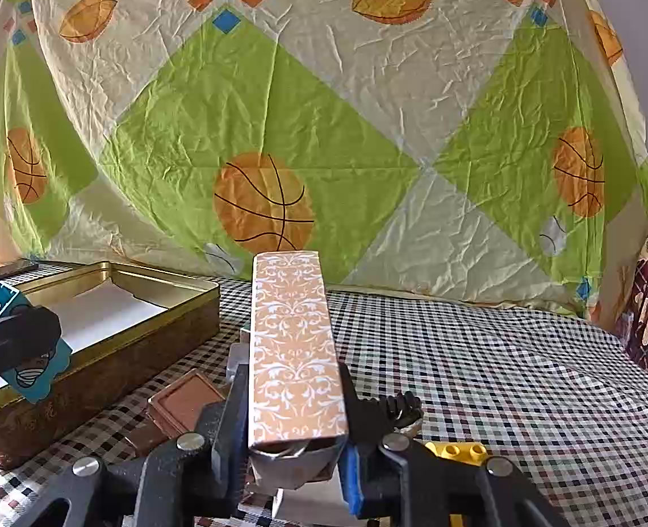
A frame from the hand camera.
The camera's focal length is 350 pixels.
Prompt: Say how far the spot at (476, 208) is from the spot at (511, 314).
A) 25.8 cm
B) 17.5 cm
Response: B) 17.5 cm

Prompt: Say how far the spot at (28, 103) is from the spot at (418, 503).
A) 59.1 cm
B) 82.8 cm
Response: B) 82.8 cm

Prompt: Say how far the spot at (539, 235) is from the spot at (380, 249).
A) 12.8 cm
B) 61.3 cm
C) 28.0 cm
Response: C) 28.0 cm

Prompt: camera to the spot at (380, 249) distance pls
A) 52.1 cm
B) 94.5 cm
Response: A) 52.1 cm

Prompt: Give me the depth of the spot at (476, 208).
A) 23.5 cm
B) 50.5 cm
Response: B) 50.5 cm

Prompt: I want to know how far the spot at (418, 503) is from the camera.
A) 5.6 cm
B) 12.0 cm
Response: A) 5.6 cm

